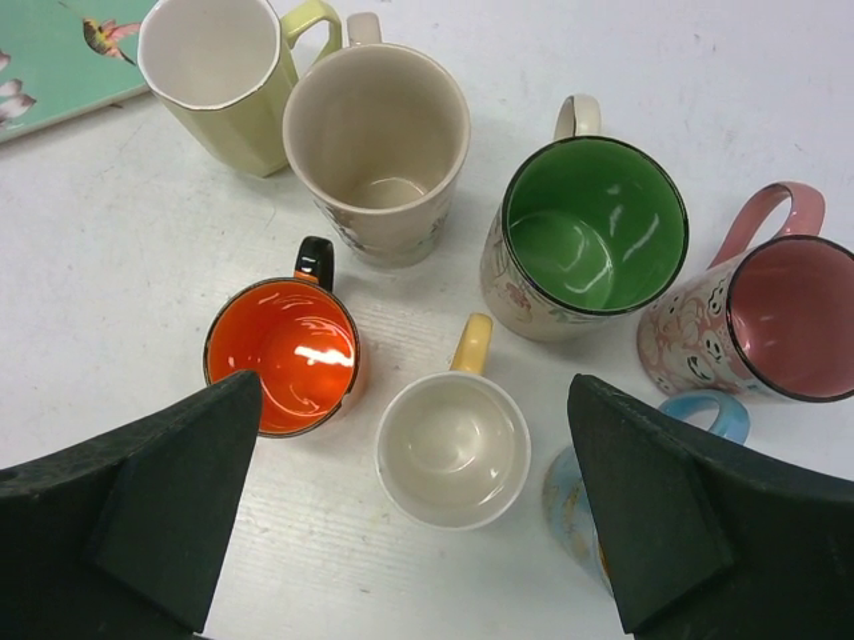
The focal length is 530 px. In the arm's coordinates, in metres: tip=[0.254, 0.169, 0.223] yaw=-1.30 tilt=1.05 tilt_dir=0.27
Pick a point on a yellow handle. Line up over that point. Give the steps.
Yellow handle: at (473, 350)
Going straight down, the gripper lands at: (418, 399)
Gap right in the image: about 0.029 m
Gap up in the image: about 0.027 m
Image right, in the arm's axes = (cos(yaw), sin(yaw)) = (cos(-1.30), sin(-1.30)) = (0.267, -0.964)
Image up, in the arm's axes = (-sin(yaw), cos(yaw)) = (0.964, 0.267)
Move = gap right * image right + gap up * image up = 0.029 * (0.267, -0.964) + 0.027 * (0.964, 0.267) = (0.034, -0.021) m
Goal = tip + move = (0.254, 0.169) + (0.034, -0.021) = (0.288, 0.148) m
Length of the move = sqrt(0.034^2 + (-0.021)^2) = 0.040 m
Already lined up (within 0.02 m)? 0.040 >= 0.02, so no
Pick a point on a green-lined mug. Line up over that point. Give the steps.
Green-lined mug: at (589, 232)
Going straight down, the gripper lands at: (418, 399)
Gap right in the image: about 0.121 m
Gap up in the image: about 0.122 m
Image right, in the arm's axes = (cos(yaw), sin(yaw)) = (cos(-1.30), sin(-1.30)) = (0.267, -0.964)
Image up, in the arm's axes = (-sin(yaw), cos(yaw)) = (0.964, 0.267)
Move = gap right * image right + gap up * image up = 0.121 * (0.267, -0.964) + 0.122 * (0.964, 0.267) = (0.150, -0.084) m
Goal = tip + move = (0.254, 0.169) + (0.150, -0.084) = (0.404, 0.085) m
Length of the move = sqrt(0.150^2 + (-0.084)^2) = 0.172 m
Already lined up (within 0.02 m)? 0.172 >= 0.02, so no
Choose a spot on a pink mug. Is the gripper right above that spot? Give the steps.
Pink mug: at (761, 326)
Going straight down, the gripper lands at: (418, 399)
Gap right in the image: about 0.224 m
Gap up in the image: about 0.050 m
Image right, in the arm's axes = (cos(yaw), sin(yaw)) = (cos(-1.30), sin(-1.30)) = (0.267, -0.964)
Image up, in the arm's axes = (-sin(yaw), cos(yaw)) = (0.964, 0.267)
Move = gap right * image right + gap up * image up = 0.224 * (0.267, -0.964) + 0.050 * (0.964, 0.267) = (0.108, -0.203) m
Goal = tip + move = (0.254, 0.169) + (0.108, -0.203) = (0.362, -0.034) m
Length of the move = sqrt(0.108^2 + (-0.203)^2) = 0.230 m
Lined up (within 0.02 m)? 0.230 >= 0.02, so no
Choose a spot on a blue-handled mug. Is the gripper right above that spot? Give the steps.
Blue-handled mug: at (565, 494)
Going straight down, the gripper lands at: (418, 399)
Gap right in the image: about 0.088 m
Gap up in the image: about -0.054 m
Image right, in the arm's axes = (cos(yaw), sin(yaw)) = (cos(-1.30), sin(-1.30)) = (0.267, -0.964)
Image up, in the arm's axes = (-sin(yaw), cos(yaw)) = (0.964, 0.267)
Move = gap right * image right + gap up * image up = 0.088 * (0.267, -0.964) + (-0.054) * (0.964, 0.267) = (-0.029, -0.099) m
Goal = tip + move = (0.254, 0.169) + (-0.029, -0.099) = (0.225, 0.070) m
Length of the move = sqrt((-0.029)^2 + (-0.099)^2) = 0.103 m
Lined up (within 0.02 m)? 0.103 >= 0.02, so no
